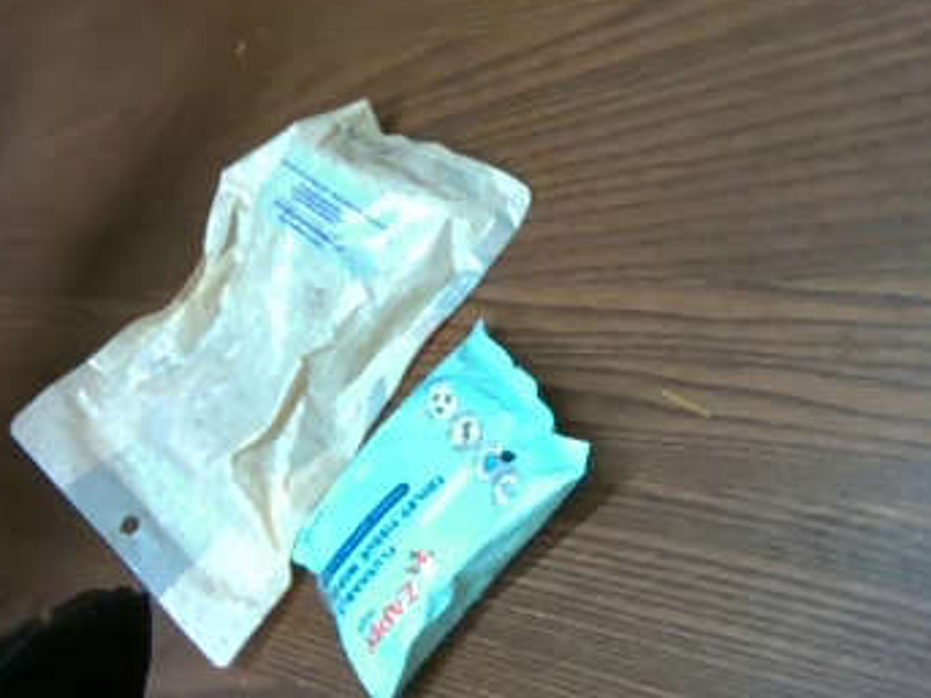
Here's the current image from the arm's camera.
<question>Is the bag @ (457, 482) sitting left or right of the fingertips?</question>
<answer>left</answer>
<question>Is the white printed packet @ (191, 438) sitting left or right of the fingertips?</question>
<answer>left</answer>
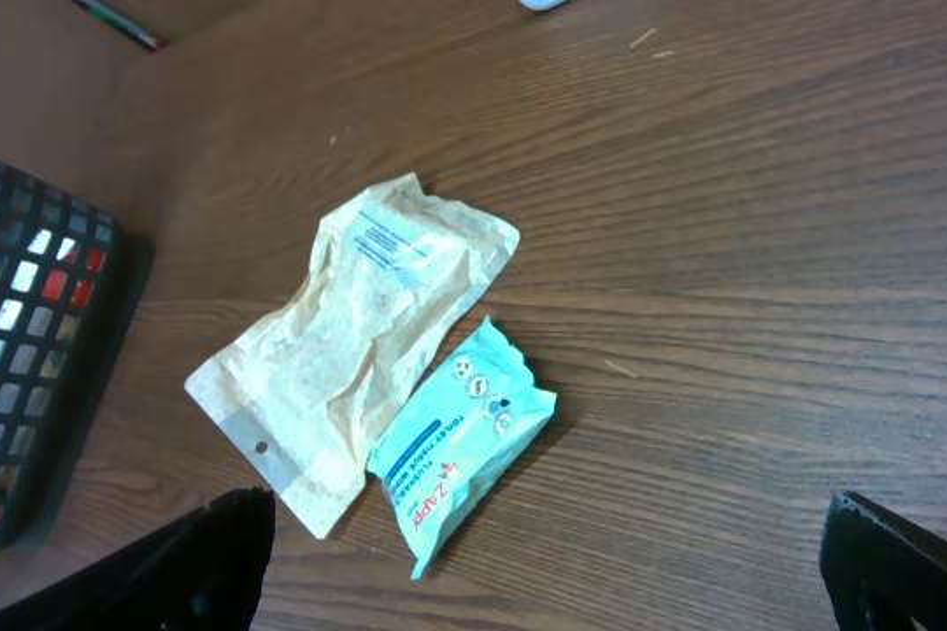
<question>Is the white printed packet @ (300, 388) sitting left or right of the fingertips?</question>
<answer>left</answer>
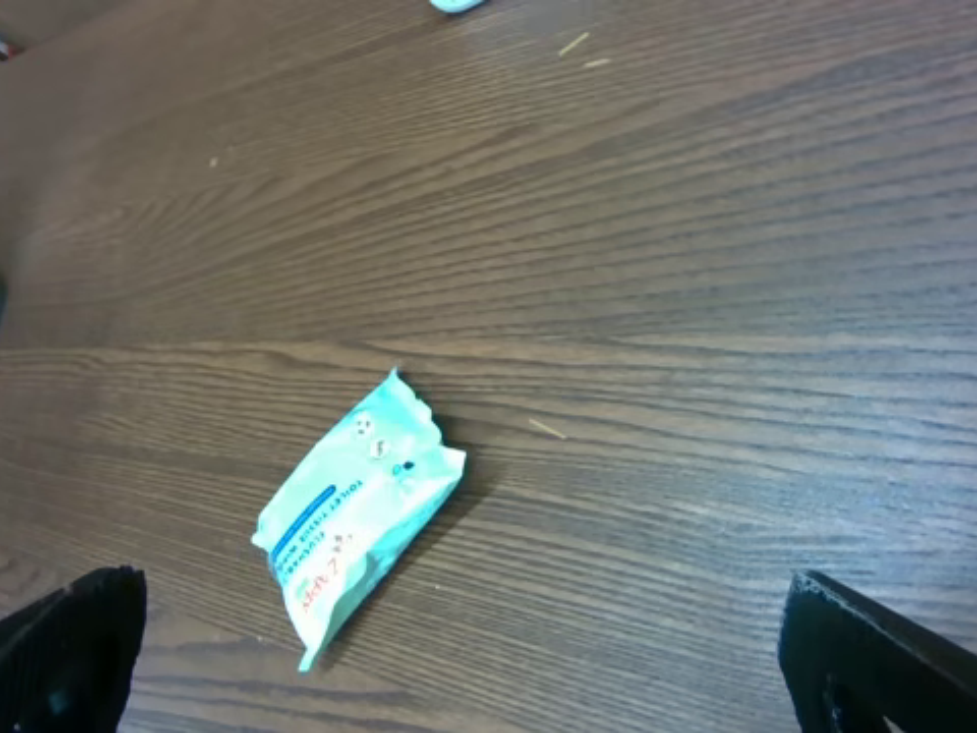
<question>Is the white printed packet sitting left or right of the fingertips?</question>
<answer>left</answer>
